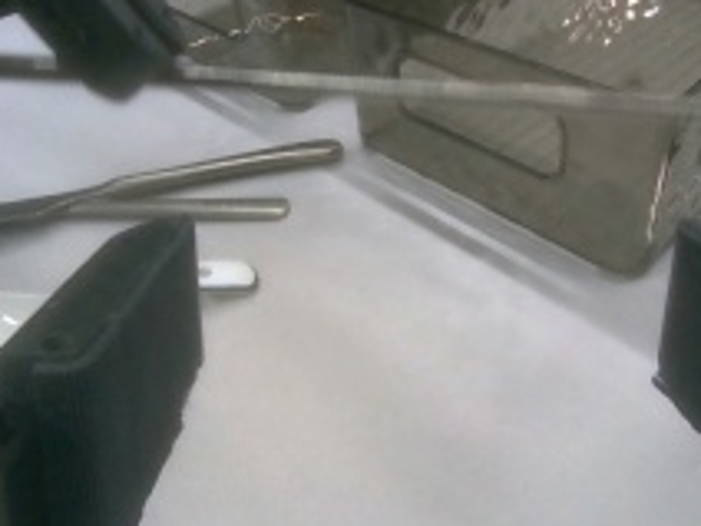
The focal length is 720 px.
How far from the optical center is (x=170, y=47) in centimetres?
19.9

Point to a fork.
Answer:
(176, 210)

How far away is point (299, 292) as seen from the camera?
280 mm

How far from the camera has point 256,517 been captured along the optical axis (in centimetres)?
21.4

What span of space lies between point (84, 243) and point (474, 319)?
17.3 centimetres

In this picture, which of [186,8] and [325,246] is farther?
[186,8]

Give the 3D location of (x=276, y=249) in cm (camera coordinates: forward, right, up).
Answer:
(30.0, -3.1, 0.6)

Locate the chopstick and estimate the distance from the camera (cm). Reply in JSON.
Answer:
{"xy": [494, 90], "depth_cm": 24.3}

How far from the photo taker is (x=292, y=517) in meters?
0.213

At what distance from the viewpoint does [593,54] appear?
390mm

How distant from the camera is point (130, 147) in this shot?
14.50 inches

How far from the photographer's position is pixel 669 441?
217 mm

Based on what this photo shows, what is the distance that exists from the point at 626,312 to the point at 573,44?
205mm

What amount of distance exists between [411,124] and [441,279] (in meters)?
0.074

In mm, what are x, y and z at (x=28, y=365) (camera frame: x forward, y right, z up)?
(69, -31, -10)

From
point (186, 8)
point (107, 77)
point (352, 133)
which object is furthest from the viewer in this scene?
point (186, 8)

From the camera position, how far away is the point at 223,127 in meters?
0.374

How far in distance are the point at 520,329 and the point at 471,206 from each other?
7.1cm

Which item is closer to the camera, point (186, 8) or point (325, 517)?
point (325, 517)
